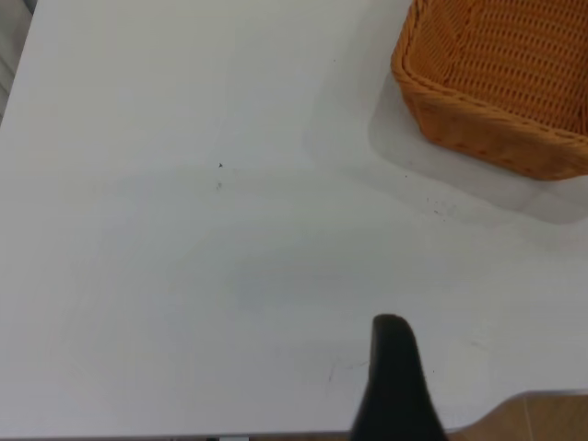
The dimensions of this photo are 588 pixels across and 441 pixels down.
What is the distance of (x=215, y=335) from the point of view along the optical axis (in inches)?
17.40

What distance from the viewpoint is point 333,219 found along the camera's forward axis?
1.585 feet

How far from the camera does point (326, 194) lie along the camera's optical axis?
494 mm

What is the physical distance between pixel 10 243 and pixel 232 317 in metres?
0.206

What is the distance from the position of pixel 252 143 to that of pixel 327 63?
0.385 feet

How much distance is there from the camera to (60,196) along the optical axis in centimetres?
50.8

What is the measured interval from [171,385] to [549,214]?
1.102 feet

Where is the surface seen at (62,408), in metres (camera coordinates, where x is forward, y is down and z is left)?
(0.424, 0.140, 0.172)

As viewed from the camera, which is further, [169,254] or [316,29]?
[316,29]

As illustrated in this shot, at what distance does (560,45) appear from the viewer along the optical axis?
0.549 meters

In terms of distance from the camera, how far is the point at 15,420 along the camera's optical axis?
16.63 inches

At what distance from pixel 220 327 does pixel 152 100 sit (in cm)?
24.1

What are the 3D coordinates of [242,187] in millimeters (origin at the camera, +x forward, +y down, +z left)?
(502, -30, 46)

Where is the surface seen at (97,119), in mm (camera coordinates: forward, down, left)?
(546, -97, 187)

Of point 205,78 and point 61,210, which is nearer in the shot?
point 61,210

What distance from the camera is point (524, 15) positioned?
567 mm

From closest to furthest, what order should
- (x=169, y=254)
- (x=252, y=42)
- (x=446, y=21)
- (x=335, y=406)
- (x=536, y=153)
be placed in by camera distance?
1. (x=335, y=406)
2. (x=536, y=153)
3. (x=169, y=254)
4. (x=446, y=21)
5. (x=252, y=42)

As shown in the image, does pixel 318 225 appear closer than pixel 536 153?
No

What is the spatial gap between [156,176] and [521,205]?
32.0cm

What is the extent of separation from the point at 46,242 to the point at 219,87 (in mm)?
215

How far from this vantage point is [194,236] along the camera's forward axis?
1.584 ft

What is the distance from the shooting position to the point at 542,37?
1.818 feet

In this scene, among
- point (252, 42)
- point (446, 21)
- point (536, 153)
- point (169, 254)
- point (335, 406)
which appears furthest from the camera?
point (252, 42)
